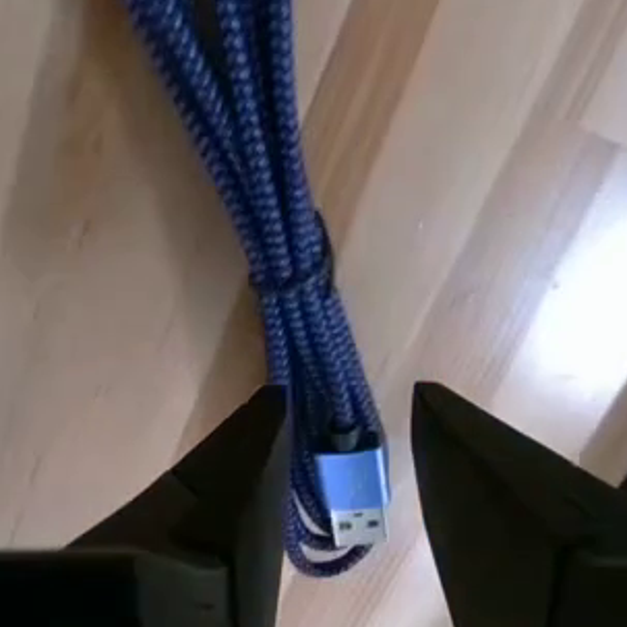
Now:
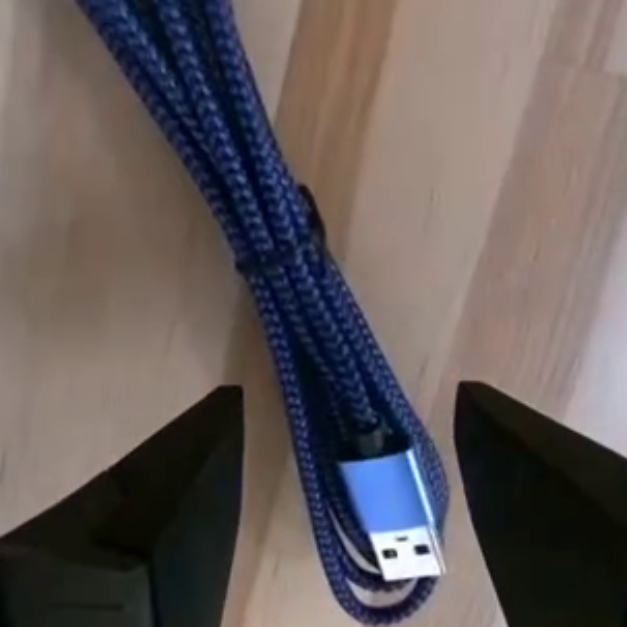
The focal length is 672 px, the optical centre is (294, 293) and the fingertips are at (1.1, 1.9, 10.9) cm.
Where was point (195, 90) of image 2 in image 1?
[247, 131]
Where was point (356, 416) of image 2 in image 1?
[337, 418]
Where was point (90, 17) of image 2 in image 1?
[146, 39]
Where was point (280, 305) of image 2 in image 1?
[287, 322]
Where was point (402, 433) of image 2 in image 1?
[372, 426]
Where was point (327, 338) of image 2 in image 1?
[324, 353]
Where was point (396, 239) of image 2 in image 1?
[385, 253]
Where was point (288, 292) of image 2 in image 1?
[296, 312]
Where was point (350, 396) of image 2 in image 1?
[334, 401]
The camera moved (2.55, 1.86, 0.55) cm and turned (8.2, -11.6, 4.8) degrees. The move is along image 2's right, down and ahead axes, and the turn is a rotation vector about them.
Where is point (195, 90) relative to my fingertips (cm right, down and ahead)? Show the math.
Same point in image 1: (247, 131)
Lens distortion: small
Corrected for the turn = (247, 131) rotated by (-8.2, 11.6, -4.8) degrees = (374, 228)
Parallax in x = 374 - 195 = 179 px
Pixels from centre = 374 - 294 = 80 px
Depth = (focal length × move right - pixels from centre × move ahead) / parallax = (672 × 2.55 - 80 × 0.55) / 179 = (1713.6 - 44) / 179 = 1669.6 / 179 = 9.3 cm
Right of the camera = (x - centre x) × depth / focal length = (195 - 294) × 9.3 / 672 = -1.4 cm
Down from the camera = (y - centre y) × depth / focal length = (90 - 293) × 9.3 / 672 = -2.8 cm
From the fingertips = (right, down, depth) - fingertips = (-1.4, -2.8, 9.3) - (1.1, 1.9, 10.9) = (-2.5, -4.7, -1.6) cm
Is that point where the fingertips would close? no
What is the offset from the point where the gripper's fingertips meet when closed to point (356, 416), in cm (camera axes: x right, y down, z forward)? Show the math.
Same point in image 1: (337, 418)
Lens distortion: small
Corrected for the turn = (337, 418) rotated by (-8.2, 11.6, -4.8) degrees = (497, 517)
Parallax in x = 497 - 356 = 141 px
Pixels from centre = 497 - 294 = 203 px
Depth = (focal length × move right - pixels from centre × move ahead) / parallax = (672 × 2.55 - 203 × 0.55) / 141 = (1713.6 - 111.65) / 141 = 1601.95 / 141 = 11.4 cm
Right of the camera = (x - centre x) × depth / focal length = (356 - 294) × 11.4 / 672 = 1.1 cm
Down from the camera = (y - centre y) × depth / focal length = (416 - 293) × 11.4 / 672 = 2.1 cm
From the fingertips = (right, down, depth) - fingertips = (1.1, 2.1, 11.4) - (1.1, 1.9, 10.9) = (0.0, 0.2, 0.5) cm
Is that point where the fingertips would close? yes
